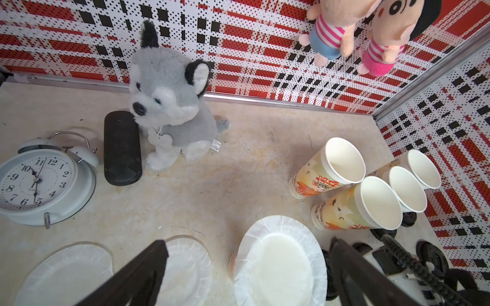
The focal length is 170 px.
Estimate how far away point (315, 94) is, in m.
0.66
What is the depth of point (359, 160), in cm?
33.8
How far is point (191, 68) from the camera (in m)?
0.24
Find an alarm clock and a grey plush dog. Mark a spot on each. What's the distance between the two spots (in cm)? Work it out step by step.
Alarm clock: at (46, 176), depth ~ 28.3 cm
Grey plush dog: at (171, 112), depth ~ 26.7 cm
Gap in the image plane ~ 23.3 cm
Depth gap = 28.3 - 26.7 = 1.6 cm
Straight-line distance = sqrt(gap in the image plane**2 + depth gap**2) = sqrt(23.3**2 + 1.6**2) = 23.4 cm
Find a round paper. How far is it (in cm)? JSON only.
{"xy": [75, 270], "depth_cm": 27.4}
